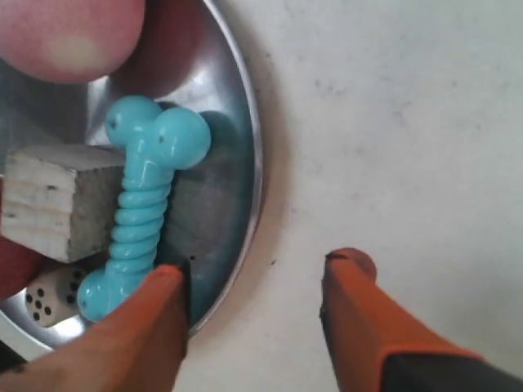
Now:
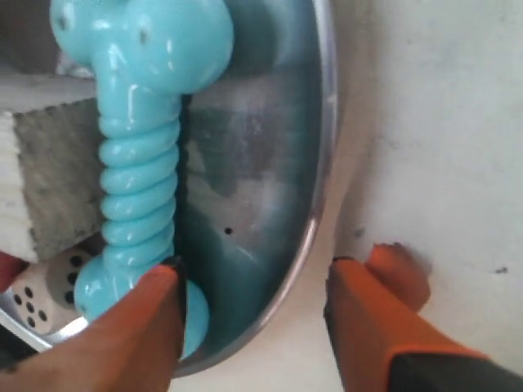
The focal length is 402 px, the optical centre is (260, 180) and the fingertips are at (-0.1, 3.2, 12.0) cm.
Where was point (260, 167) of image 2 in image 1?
[216, 217]
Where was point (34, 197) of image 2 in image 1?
[75, 220]
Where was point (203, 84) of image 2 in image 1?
[189, 165]
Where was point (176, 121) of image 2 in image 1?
[169, 184]
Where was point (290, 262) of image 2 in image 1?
[229, 276]
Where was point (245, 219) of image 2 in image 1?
[203, 250]
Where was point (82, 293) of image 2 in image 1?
[83, 294]
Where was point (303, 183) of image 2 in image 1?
[241, 228]
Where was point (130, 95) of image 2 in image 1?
[145, 167]
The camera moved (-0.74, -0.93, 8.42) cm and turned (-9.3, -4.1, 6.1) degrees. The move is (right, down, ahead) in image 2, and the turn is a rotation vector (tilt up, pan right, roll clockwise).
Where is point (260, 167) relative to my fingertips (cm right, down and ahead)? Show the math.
In image 1: (216, 217)
Lens distortion: small, but the parallax is too slight for a reliable depth
Depth ≈ 13.0 cm
Right of the camera = (x - centre x) × depth / focal length = (260 - 260) × 13.0 / 402 = 0.0 cm
Down from the camera = (y - centre y) × depth / focal length = (167 - 180) × 13.0 / 402 = -0.4 cm
Offset = (right, down, depth) - fingertips = (0.0, -0.4, 13.0) - (-0.1, 3.2, 12.0) = (0.1, -3.6, 1.0) cm
Would closing now pinch that exact spot? no
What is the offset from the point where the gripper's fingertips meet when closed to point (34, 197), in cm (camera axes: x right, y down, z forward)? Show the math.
In image 1: (75, 220)
Lens distortion: small
With the camera's turn undone = (75, 220) rotated by (9.3, 4.1, -6.1) degrees = (112, 172)
Disparity in x = 112 - 34 = 78 px
Pixels from centre = 112 - 260 = -148 px
Depth = (focal length × move right - pixels from centre × move ahead) / disparity = (402 × (-0.74) - (-148) × 8.42) / 78 = (-297.48 - (-1246.16)) / 78 = 948.68 / 78 = 12.2 cm
Right of the camera = (x - centre x) × depth / focal length = (34 - 260) × 12.2 / 402 = -6.9 cm
Down from the camera = (y - centre y) × depth / focal length = (197 - 180) × 12.2 / 402 = 0.5 cm
Offset = (right, down, depth) - fingertips = (-6.9, 0.5, 12.2) - (-0.1, 3.2, 12.0) = (-6.8, -2.7, 0.2) cm
Would closing now pinch that exact spot? no
